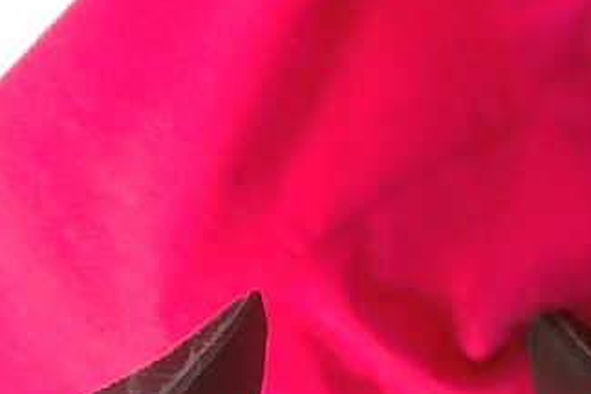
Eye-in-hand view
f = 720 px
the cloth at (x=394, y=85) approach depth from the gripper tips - 2.9 centimetres
